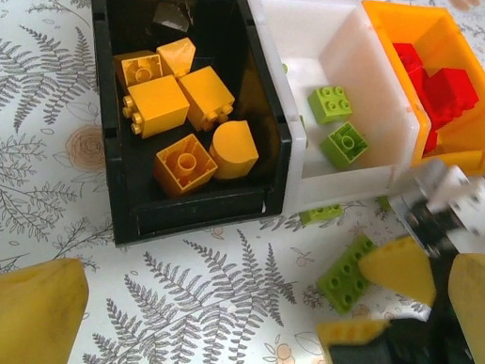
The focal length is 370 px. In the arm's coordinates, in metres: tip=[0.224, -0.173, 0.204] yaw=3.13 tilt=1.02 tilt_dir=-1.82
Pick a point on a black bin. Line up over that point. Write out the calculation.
Black bin: at (192, 214)
Where the gripper would land: (170, 320)
Error right in the image ≈ 0.002 m
Error up in the image ≈ 0.063 m
Image right, in the arm's axes = (cos(yaw), sin(yaw)) = (cos(3.13), sin(3.13)) = (-1.000, 0.012)
Image up, in the arm's axes = (-sin(yaw), cos(yaw)) = (-0.012, -1.000)
Move = error right · image right + error up · image up = 0.002 · (-1.000, 0.012) + 0.063 · (-0.012, -1.000) = (-0.003, -0.063) m
New position = tip + move = (0.224, -0.173) + (-0.003, -0.063) = (0.221, -0.236) m
Length of the move = √((-0.003)² + (-0.063)²) = 0.063 m
Lined up before moving (within 0.02 m)? 0.063 ≥ 0.02, so no
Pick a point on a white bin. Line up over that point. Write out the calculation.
White bin: at (342, 190)
Where the gripper would land: (170, 320)
Error right in the image ≈ 0.123 m
Error up in the image ≈ 0.095 m
Image right, in the arm's axes = (cos(yaw), sin(yaw)) = (cos(3.13), sin(3.13)) = (-1.000, 0.012)
Image up, in the arm's axes = (-sin(yaw), cos(yaw)) = (-0.012, -1.000)
Move = error right · image right + error up · image up = 0.123 · (-1.000, 0.012) + 0.095 · (-0.012, -1.000) = (-0.124, -0.094) m
New position = tip + move = (0.224, -0.173) + (-0.124, -0.094) = (0.100, -0.267) m
Length of the move = √((-0.124)² + (-0.094)²) = 0.156 m
Lined up before moving (within 0.02 m)? 0.156 ≥ 0.02, so no
